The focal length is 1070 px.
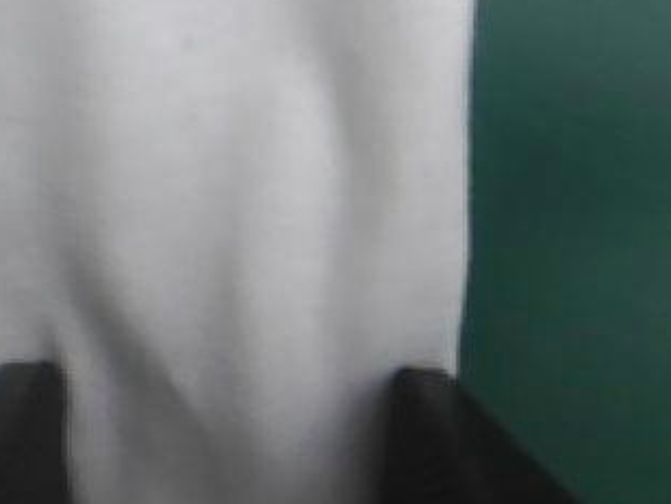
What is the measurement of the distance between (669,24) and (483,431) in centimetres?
4.3

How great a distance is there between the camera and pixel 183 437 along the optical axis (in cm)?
12.6

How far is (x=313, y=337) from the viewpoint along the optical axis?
122mm

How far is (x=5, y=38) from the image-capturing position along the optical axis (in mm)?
103

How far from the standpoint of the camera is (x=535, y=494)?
3.77 inches

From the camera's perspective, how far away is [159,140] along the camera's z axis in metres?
0.109

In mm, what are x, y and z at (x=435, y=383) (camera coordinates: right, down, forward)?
(10, 14, 117)

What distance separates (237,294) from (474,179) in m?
0.028

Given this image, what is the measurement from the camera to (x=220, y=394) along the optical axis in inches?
4.80

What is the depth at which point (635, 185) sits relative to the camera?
116 mm

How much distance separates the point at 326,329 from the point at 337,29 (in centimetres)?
3.4

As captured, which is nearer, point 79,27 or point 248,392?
point 79,27

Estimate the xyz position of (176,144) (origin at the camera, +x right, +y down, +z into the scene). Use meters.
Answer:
(-0.016, -0.011, 0.110)

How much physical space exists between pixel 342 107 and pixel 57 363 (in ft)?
0.144

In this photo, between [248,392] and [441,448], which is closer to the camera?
[441,448]

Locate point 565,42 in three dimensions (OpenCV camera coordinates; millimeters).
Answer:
(23, -21, 108)

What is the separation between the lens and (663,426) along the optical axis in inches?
5.10

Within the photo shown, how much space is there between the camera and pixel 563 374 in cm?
12.6

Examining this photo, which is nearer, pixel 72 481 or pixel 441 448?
pixel 441 448

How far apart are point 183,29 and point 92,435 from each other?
0.165 ft

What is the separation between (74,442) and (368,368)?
35 millimetres
